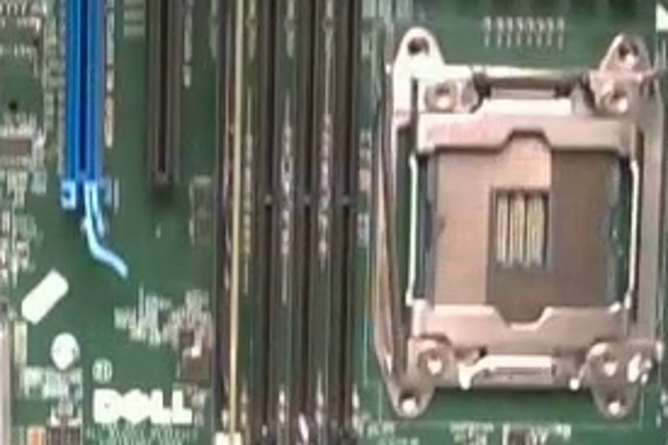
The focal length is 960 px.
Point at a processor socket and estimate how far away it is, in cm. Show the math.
Pixel: (518, 210)
Edge pixels: (514, 388), (523, 70)
Apparent size = sqrt((523 - 514)**2 + (388 - 70)**2) = 318 px
Physical size ~ 8.5 cm
Distance = focal length * physical size / apparent size = 960 * 8.5 / 318 = 25.7 cm
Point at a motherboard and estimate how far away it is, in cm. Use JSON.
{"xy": [263, 130], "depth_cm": 25.3}
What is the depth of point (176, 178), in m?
0.25
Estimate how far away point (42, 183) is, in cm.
25.7
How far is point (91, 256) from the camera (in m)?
0.26
